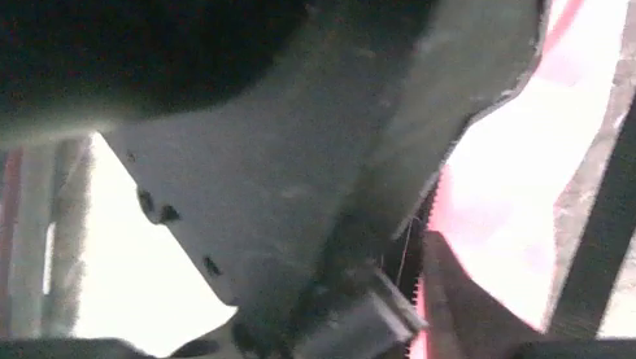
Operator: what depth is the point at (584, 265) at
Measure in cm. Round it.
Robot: 27
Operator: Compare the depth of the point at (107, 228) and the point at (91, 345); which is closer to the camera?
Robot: point at (91, 345)
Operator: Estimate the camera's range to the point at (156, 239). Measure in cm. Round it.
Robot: 36
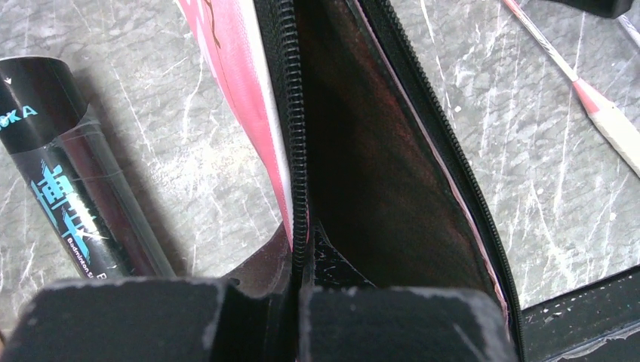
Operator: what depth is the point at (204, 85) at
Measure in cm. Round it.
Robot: 32
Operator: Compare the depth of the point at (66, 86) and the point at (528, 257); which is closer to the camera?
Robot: point at (66, 86)
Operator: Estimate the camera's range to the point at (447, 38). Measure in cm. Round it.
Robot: 35
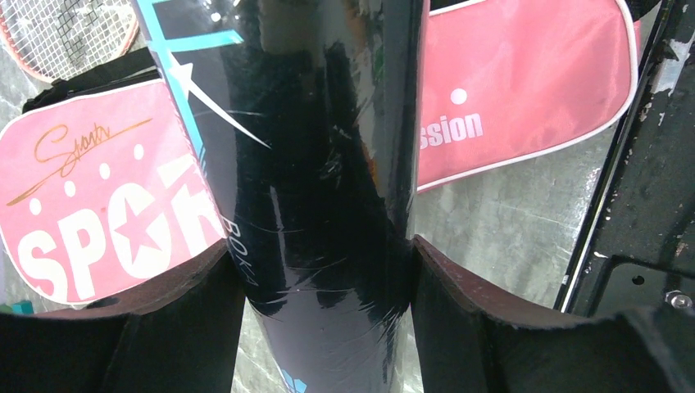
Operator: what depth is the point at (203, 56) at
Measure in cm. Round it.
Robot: 6
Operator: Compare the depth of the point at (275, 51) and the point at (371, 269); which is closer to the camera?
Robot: point at (275, 51)
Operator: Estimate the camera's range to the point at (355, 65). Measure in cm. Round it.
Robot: 7
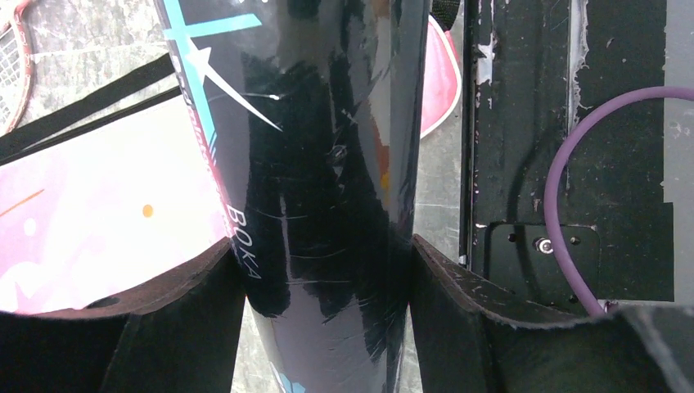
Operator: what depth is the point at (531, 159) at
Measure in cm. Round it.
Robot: 25
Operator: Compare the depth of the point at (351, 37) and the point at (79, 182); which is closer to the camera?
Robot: point at (351, 37)
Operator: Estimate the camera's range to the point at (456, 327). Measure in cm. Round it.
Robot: 8
